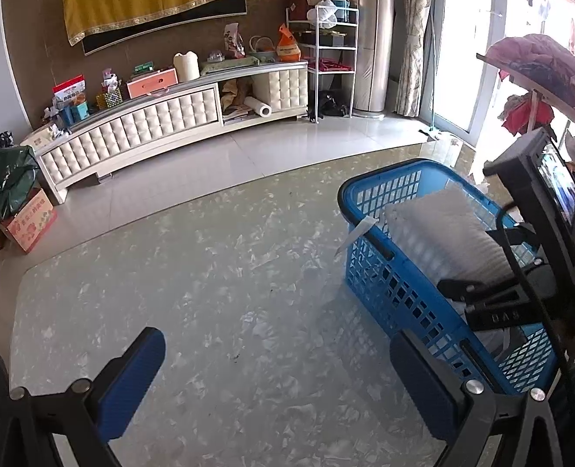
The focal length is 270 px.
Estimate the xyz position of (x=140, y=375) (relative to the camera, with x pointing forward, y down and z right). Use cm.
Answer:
(7.3, 4.9, -5.1)

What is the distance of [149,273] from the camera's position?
0.327 metres

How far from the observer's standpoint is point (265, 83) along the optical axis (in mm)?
1454

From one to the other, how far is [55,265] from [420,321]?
534 mm

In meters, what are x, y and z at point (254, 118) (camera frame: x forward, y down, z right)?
(1.510, -0.702, -0.192)

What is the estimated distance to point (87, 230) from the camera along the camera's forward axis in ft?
3.220

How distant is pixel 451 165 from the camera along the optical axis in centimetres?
52.9

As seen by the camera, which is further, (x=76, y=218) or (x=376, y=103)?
(x=376, y=103)

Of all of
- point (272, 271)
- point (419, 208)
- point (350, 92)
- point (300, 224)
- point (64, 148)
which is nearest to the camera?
point (419, 208)

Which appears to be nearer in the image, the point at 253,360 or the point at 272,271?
the point at 253,360

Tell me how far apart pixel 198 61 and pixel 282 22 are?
0.653 metres

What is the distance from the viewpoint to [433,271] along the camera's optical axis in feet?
0.674

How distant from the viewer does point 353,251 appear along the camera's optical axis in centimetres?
26.1

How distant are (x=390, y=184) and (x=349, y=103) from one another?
5.620 ft

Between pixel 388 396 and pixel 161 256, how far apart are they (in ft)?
1.108

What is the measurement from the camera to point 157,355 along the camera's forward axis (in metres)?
0.088

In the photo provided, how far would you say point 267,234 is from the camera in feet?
1.231

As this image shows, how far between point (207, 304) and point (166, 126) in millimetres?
1296

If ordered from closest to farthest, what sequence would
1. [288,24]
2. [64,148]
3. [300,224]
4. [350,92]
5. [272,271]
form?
[272,271]
[300,224]
[64,148]
[288,24]
[350,92]

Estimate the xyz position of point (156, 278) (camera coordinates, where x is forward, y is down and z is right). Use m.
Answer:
(0.323, 0.058, -0.175)

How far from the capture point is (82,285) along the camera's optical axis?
0.309 metres

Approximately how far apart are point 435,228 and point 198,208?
1.146 ft

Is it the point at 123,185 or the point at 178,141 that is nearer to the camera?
the point at 123,185
